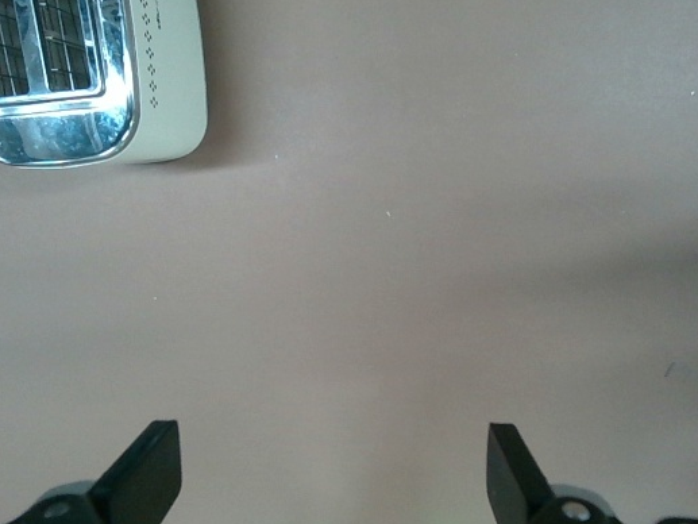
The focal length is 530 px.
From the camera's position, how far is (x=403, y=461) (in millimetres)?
648

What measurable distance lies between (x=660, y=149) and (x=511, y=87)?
0.17 m

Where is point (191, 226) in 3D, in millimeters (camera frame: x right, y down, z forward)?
(-183, -42, 612)

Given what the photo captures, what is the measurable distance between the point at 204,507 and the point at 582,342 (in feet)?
1.71

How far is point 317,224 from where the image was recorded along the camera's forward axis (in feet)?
1.96

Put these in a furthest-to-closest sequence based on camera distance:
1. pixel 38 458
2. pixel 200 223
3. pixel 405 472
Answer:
1. pixel 38 458
2. pixel 405 472
3. pixel 200 223

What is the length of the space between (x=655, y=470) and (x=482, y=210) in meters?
0.39

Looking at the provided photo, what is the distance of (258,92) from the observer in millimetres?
571

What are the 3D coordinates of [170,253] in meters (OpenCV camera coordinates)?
(-0.209, -0.010, 0.621)

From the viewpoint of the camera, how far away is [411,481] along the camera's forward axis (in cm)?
65.3

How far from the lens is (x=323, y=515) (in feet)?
2.22

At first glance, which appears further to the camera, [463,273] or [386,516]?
[386,516]

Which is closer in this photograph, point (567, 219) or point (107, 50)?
point (107, 50)

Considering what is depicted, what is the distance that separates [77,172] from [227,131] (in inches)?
7.33

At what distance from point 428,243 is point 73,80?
0.38 metres

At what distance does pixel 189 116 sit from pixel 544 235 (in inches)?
15.58

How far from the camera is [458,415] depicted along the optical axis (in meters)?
0.63

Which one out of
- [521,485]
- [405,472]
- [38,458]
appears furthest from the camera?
[38,458]

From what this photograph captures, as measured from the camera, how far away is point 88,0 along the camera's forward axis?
0.40 metres

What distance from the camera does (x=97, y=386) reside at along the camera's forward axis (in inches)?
26.31

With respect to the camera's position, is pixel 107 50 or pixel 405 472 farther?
pixel 405 472

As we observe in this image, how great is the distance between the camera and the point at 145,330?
0.65 m

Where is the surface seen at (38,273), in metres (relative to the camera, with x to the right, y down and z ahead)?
(-0.377, 0.014, 0.643)
